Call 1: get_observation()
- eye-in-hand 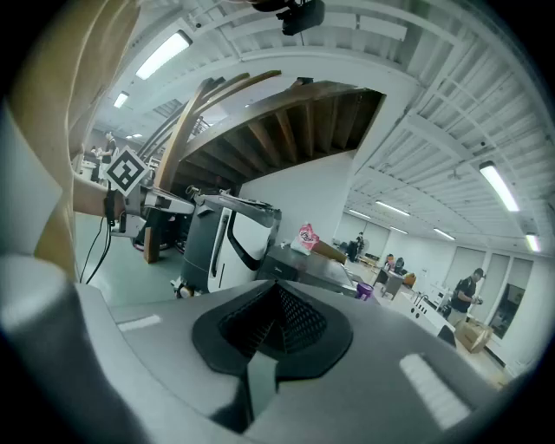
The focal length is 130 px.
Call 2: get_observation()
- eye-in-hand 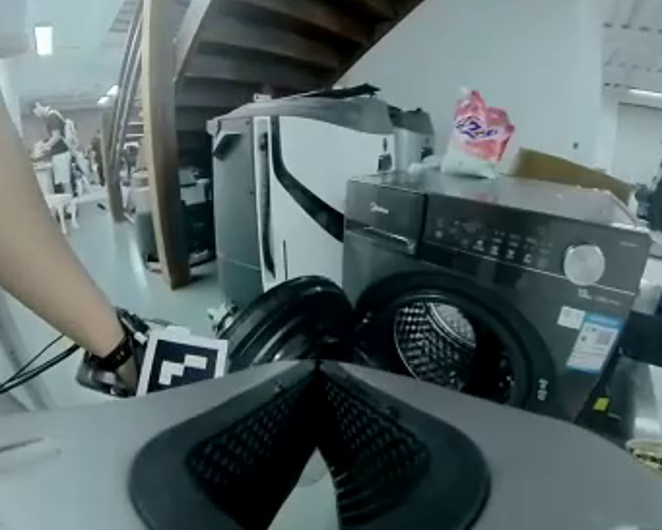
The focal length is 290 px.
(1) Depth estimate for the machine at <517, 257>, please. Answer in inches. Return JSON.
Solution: {"answer_in": 17.7}
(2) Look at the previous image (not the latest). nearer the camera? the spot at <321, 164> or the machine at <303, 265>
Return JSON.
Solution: {"answer": "machine at <303, 265>"}
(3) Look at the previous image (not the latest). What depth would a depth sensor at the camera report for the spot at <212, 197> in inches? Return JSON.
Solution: {"answer_in": 39.8}
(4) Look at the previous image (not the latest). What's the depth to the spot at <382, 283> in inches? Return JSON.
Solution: {"answer_in": 131.6}
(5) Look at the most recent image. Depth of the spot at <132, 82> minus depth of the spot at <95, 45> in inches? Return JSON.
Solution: {"answer_in": -40.2}
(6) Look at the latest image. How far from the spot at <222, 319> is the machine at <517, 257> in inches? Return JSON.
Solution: {"answer_in": 50.7}
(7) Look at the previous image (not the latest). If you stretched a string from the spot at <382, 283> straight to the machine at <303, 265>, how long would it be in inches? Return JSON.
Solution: {"answer_in": 176.3}
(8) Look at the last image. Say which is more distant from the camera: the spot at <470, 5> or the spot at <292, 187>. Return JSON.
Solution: {"answer": "spot at <470, 5>"}
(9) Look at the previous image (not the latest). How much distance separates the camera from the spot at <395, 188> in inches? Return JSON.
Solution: {"answer_in": 89.2}
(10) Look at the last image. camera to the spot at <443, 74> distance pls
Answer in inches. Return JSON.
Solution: {"answer_in": 61.4}
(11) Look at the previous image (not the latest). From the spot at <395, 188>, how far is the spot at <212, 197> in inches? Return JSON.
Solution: {"answer_in": 131.9}
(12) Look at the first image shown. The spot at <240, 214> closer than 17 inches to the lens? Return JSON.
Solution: {"answer": false}
